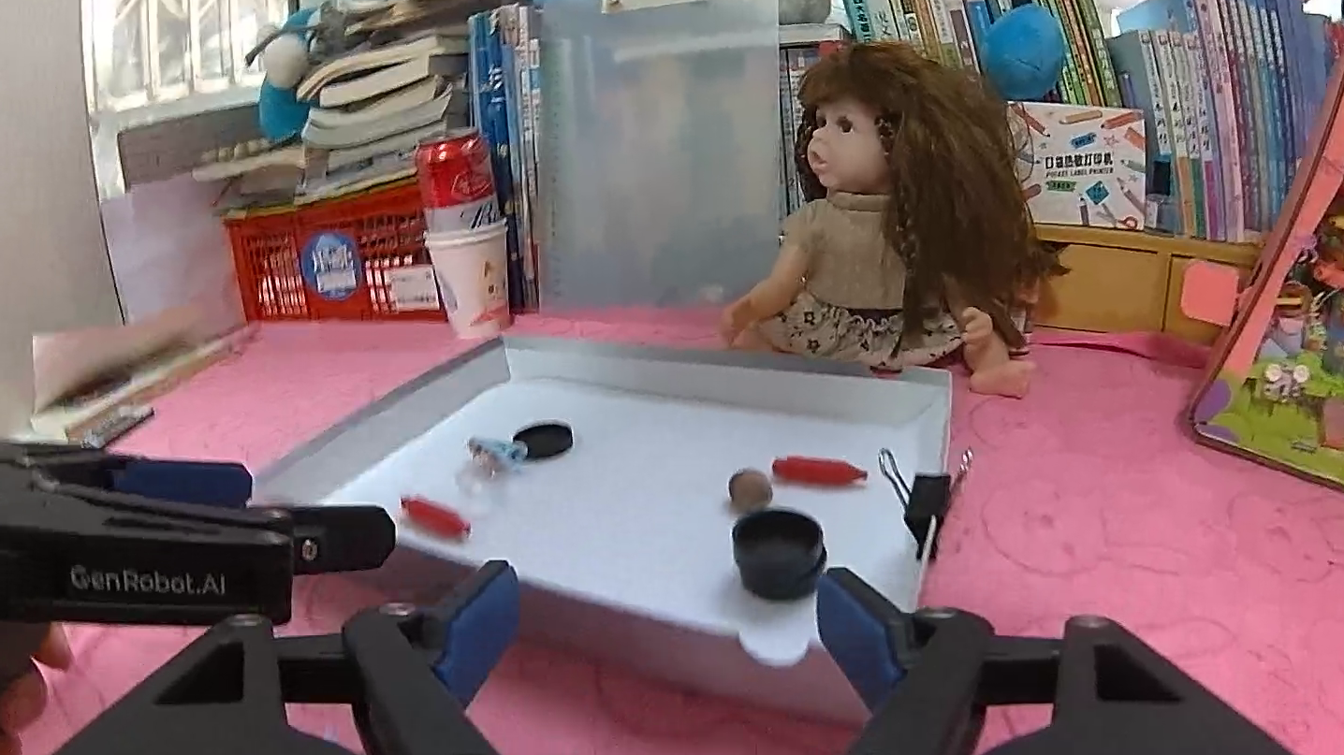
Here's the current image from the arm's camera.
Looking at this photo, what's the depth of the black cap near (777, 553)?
The black cap near (777, 553) is at a depth of 25.0cm.
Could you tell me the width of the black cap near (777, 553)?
The breadth of the black cap near (777, 553) is about 3.4cm.
